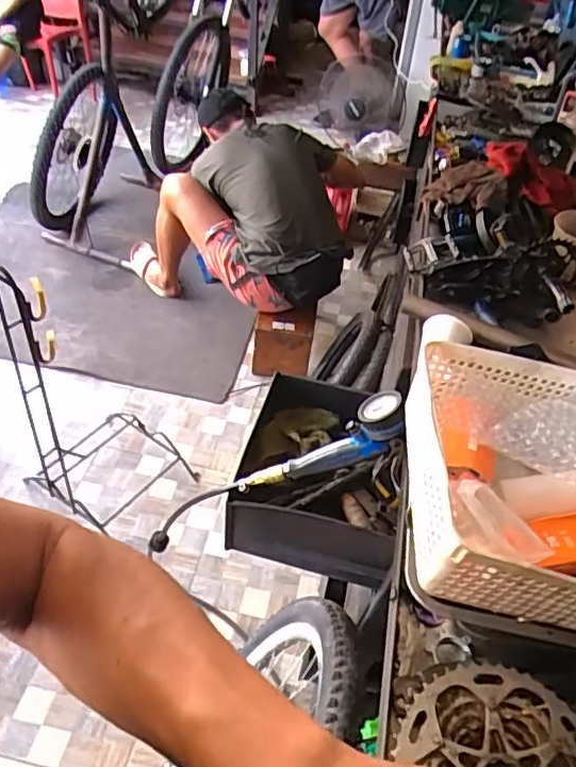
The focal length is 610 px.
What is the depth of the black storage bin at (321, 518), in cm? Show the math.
Edges: (309, 379), (309, 572)
Physical size ≈ 32.1 cm
Size in pixels = 572 - 379 = 193 px
Depth = focal length * physical size / size in pixels = 610 * 32.1 / 193 = 101.5 cm
